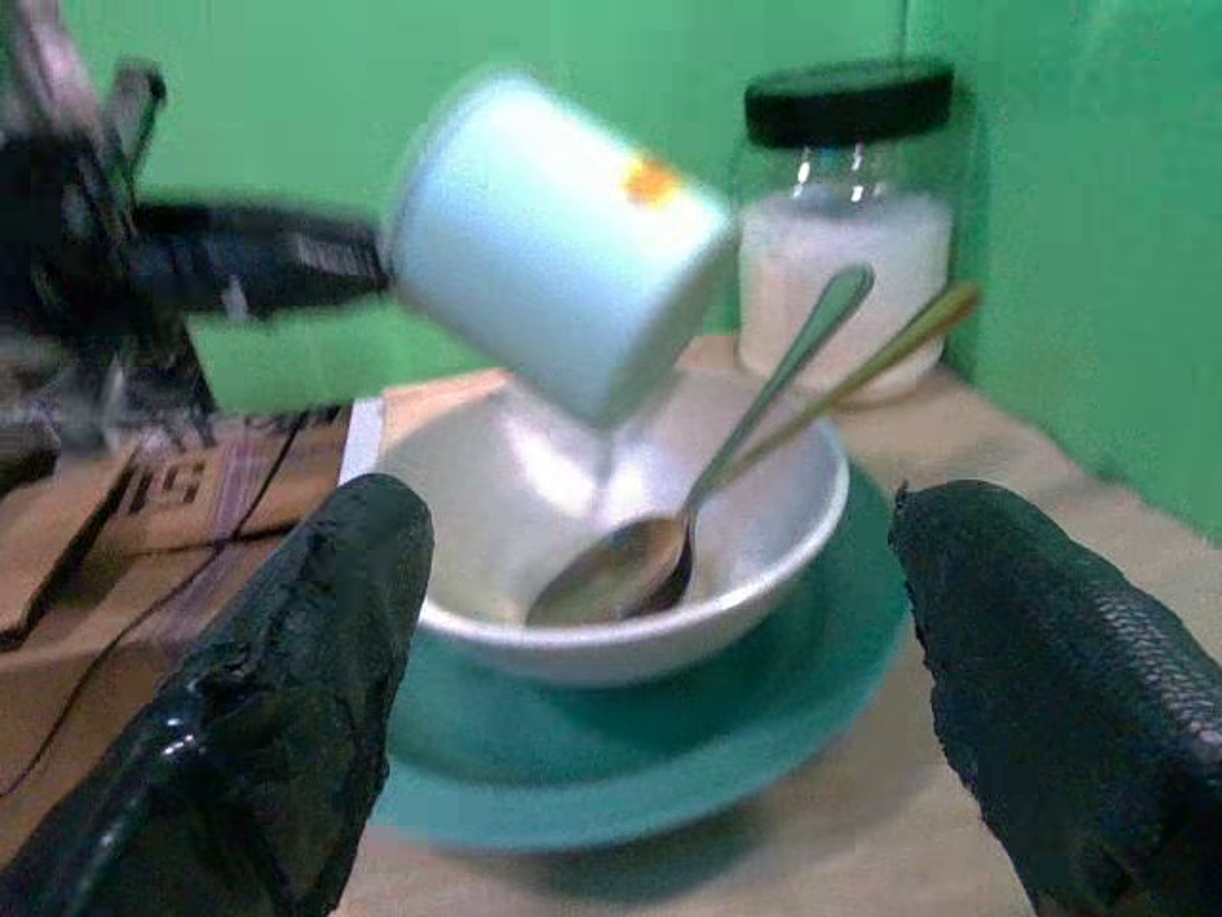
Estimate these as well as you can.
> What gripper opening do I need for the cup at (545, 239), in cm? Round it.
Around 9 centimeters, I'd say.
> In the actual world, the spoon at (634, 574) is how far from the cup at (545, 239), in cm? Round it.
Roughly 11 centimeters in a straight line.
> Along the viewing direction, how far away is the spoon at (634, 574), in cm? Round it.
Its depth is about 25 centimeters.
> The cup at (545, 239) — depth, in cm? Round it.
The camera is 20 centimeters from the cup at (545, 239).
